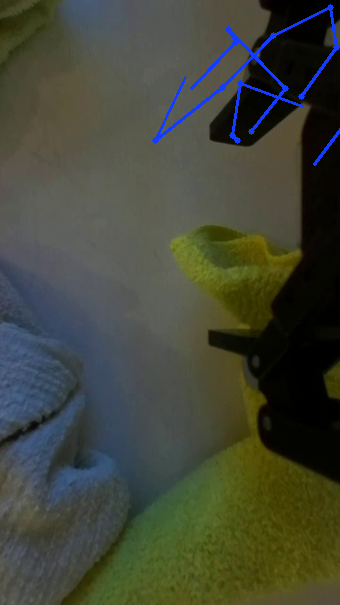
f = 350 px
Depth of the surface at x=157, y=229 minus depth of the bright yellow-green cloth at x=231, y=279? 5.0 centimeters
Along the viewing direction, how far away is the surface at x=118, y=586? 15.0 centimeters
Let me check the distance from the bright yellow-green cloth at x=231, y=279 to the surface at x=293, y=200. 8.9 centimeters
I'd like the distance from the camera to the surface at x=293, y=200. 20.4 centimeters
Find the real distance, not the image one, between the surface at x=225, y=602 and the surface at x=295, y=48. 20.4 centimeters
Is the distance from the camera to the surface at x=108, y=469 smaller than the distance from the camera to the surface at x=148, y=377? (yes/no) Yes
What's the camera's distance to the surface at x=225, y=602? 14.9 centimeters
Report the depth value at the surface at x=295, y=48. 8.9 centimeters
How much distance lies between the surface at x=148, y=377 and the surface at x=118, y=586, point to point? 9.2 centimeters
